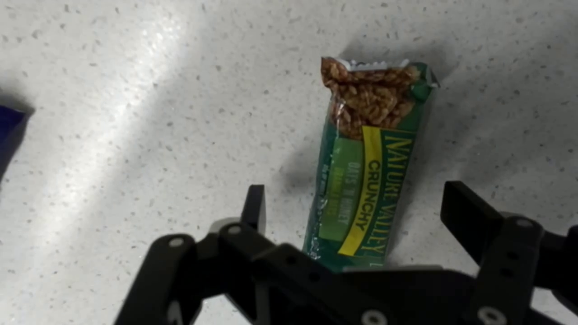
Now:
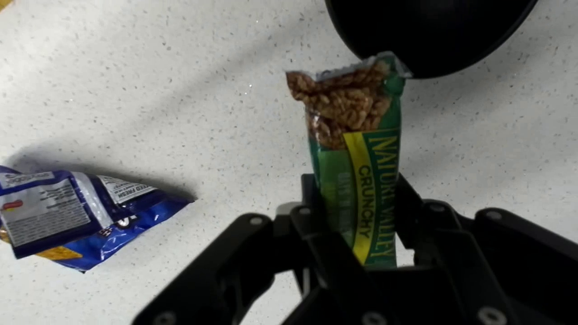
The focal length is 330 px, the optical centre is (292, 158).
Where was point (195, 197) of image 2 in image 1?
[30, 108]
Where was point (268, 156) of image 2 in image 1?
out of view
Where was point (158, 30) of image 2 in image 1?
out of view
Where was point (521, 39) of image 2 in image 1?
out of view
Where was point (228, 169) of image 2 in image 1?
[48, 28]
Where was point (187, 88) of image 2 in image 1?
out of view
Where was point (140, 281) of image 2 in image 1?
[38, 300]
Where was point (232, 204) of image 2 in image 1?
[93, 99]
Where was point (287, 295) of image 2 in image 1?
hidden
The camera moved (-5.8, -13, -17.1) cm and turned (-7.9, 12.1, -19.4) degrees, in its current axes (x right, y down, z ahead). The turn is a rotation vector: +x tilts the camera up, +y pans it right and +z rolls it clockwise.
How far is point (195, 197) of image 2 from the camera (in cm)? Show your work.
Same point in image 1: (30, 108)
Lens distortion: small
With the camera's turn undone = (30, 108) rotated by (7.9, -12.1, 19.4) degrees = (-76, -81)
Disparity in y = -81 - 197 = -278 px
Pixels from centre = -81 - 158 = -239 px
Depth = (focal length * move down - pixels from centre * move ahead) / disparity = (330 * (-13) - (-239) * (-17.1)) / (-278) = (-4290 - 4086.9) / (-278) = -8376.9 / (-278) = 30.1 cm
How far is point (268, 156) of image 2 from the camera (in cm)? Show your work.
Same point in image 1: out of view, so can't triangulate
Depth: about 28.7 cm
